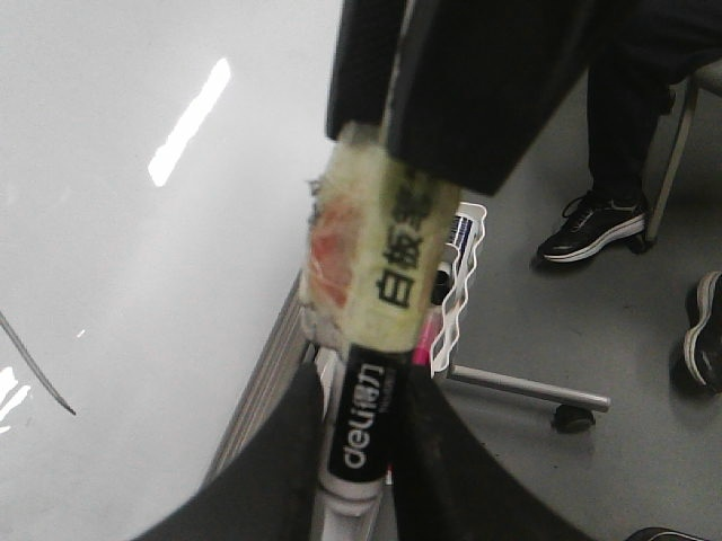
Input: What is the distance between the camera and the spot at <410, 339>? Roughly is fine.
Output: 0.09 metres, roughly.
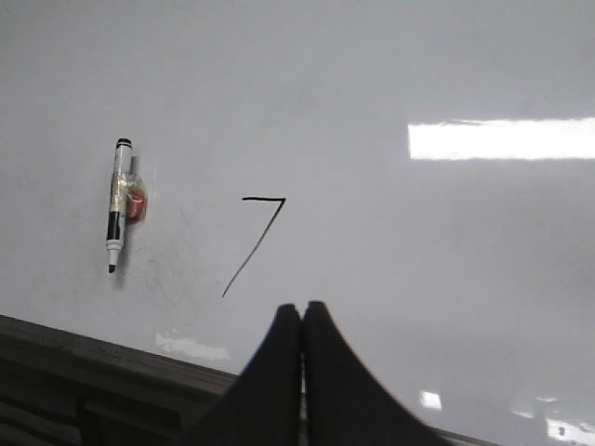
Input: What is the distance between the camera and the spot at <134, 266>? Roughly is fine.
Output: 0.44 metres, roughly.
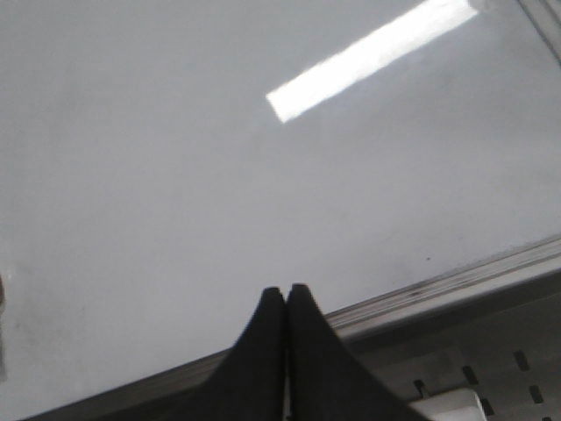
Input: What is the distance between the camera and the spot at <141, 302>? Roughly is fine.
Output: 0.34 metres, roughly.
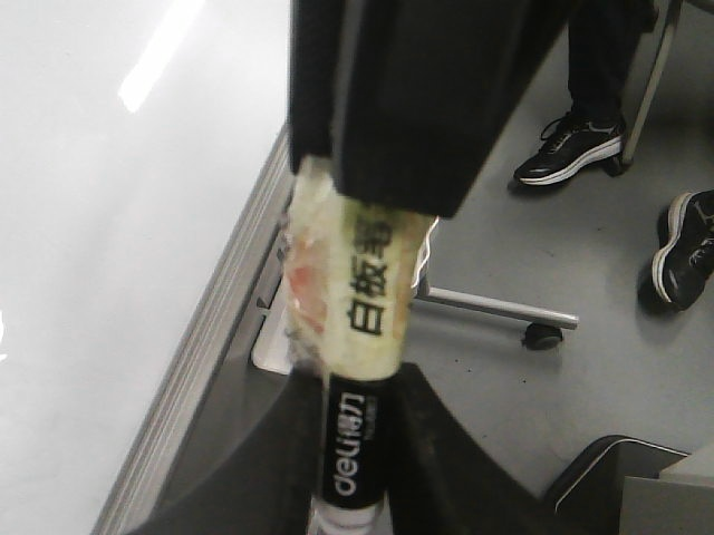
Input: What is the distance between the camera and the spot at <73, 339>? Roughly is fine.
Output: 0.21 metres, roughly.
